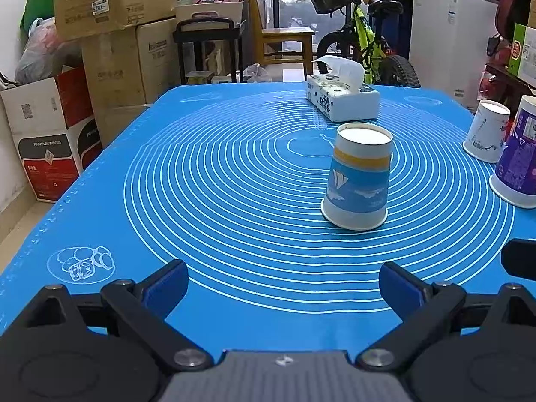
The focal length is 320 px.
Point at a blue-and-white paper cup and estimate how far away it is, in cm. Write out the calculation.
Position in the image: (357, 177)
Edge pixels: (352, 230), (361, 122)
Size in the image = √((361 - 352)² + (230 - 122)²) = 108 px
Real size ≈ 9.9 cm
Distance from the camera = focal length · real size / size in the image = 320 · 9.9 / 108 = 29.3 cm
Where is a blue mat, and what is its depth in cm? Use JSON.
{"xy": [208, 217], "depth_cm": 30.7}
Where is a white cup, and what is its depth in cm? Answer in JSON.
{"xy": [485, 131], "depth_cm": 38.1}
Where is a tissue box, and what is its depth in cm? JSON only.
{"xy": [343, 97], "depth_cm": 48.1}
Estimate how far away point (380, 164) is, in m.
0.261
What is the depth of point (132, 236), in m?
0.281
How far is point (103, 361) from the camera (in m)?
0.051
